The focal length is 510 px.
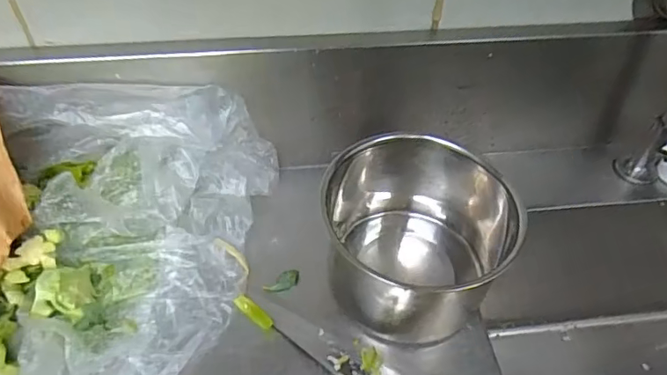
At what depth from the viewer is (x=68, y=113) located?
0.47m

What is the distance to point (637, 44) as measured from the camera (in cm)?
58.9

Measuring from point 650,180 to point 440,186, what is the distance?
1.041 ft

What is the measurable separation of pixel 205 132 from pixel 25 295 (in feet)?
0.71

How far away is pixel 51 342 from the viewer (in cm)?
42.4

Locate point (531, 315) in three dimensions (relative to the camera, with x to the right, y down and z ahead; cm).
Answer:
(31.7, 20.5, 81.9)

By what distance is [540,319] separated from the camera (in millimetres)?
822

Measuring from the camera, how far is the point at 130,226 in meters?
0.48

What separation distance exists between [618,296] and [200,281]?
69.0cm

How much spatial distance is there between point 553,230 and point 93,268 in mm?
655

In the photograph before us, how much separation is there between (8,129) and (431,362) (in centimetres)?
47.3

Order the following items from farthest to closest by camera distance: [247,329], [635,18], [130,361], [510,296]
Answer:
[510,296] > [635,18] > [247,329] > [130,361]

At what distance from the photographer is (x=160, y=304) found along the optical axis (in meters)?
0.48

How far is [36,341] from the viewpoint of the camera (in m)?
0.42

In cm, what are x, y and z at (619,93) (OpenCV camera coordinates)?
(35.5, -11.7, 63.8)

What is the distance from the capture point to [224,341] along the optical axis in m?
0.48

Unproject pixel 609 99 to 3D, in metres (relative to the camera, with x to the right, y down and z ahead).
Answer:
(0.345, -0.111, 0.641)

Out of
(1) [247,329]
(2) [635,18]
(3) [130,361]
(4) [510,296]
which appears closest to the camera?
(3) [130,361]

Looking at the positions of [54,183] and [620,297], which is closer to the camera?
[54,183]

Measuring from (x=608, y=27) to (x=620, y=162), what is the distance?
0.17 m

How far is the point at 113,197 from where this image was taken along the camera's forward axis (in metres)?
0.50

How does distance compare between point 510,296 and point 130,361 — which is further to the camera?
point 510,296

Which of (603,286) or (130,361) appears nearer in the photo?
(130,361)
